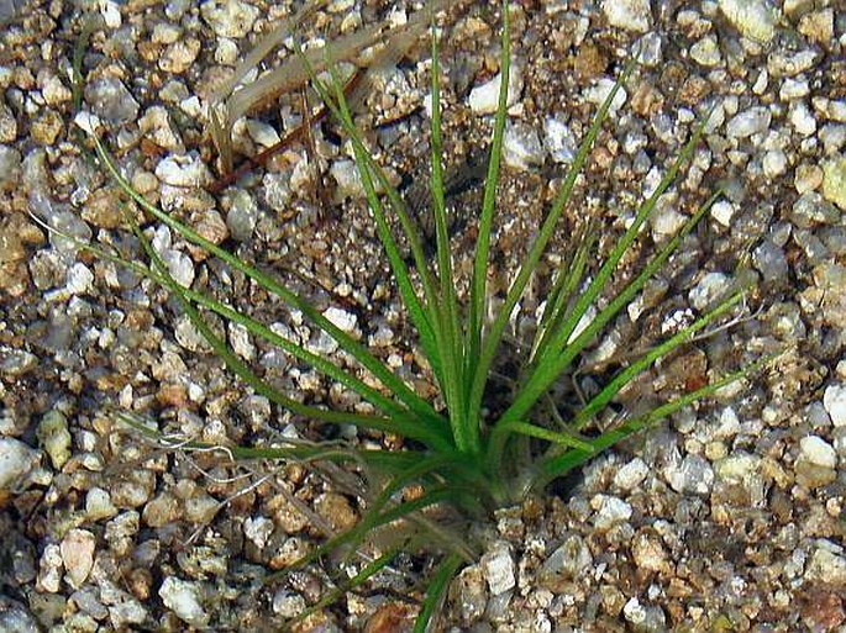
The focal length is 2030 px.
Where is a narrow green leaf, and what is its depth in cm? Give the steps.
Location: (539, 249)
Opposite edges: (469, 410), (632, 59)
Size in pixels = √((632 − 469)² + (410 − 59)²) = 387 px
Actual size ≈ 3.5 cm
Depth = focal length × actual size ÷ size in pixels = 2030 × 3.5 ÷ 387 = 18.4 cm
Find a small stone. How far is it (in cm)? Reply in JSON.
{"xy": [78, 555], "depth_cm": 19.4}
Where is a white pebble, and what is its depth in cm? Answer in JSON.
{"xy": [492, 91], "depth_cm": 21.5}
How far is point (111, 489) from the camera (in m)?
0.197
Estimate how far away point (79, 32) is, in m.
0.223
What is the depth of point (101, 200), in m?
0.211
